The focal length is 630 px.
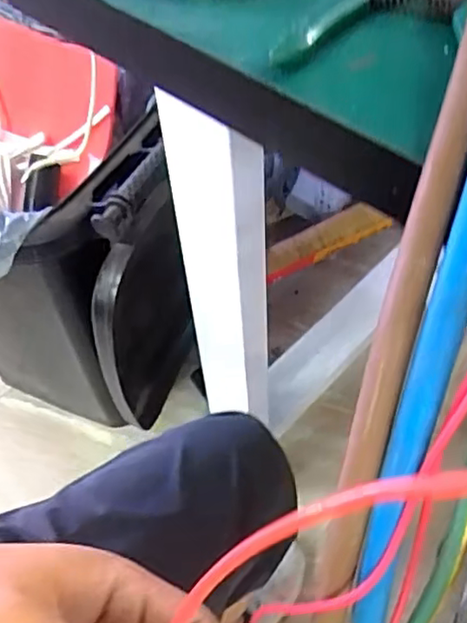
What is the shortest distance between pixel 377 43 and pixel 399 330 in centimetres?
15.7

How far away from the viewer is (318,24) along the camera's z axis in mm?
312

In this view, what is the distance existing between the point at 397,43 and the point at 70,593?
284mm

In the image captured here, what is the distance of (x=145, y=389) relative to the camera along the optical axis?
3.763 feet

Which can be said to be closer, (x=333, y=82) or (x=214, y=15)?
(x=333, y=82)

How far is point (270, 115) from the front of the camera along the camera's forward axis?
0.31m

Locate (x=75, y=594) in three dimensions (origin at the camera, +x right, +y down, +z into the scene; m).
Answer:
(-0.054, 0.098, 0.216)

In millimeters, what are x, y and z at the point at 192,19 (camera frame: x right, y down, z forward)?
(-20, -148, 334)

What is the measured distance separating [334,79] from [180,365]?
85.8cm

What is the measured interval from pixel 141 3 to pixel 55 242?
38.0 cm

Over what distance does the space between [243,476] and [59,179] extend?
528 millimetres

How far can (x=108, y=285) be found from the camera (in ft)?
2.43

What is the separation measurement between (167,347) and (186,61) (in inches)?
30.92

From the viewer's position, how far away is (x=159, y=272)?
94.1cm

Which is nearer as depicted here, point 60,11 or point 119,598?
point 119,598

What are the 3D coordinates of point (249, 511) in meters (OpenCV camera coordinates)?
(0.016, 0.189, 0.583)

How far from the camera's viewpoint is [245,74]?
0.31 metres

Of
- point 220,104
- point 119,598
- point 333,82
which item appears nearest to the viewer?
point 119,598

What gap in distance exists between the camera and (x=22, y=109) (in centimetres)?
101.6

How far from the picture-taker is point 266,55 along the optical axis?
29.6 cm

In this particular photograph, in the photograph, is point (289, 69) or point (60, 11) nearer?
point (289, 69)

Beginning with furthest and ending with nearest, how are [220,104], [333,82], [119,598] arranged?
[220,104] > [333,82] > [119,598]

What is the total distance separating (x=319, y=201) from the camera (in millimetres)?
1289
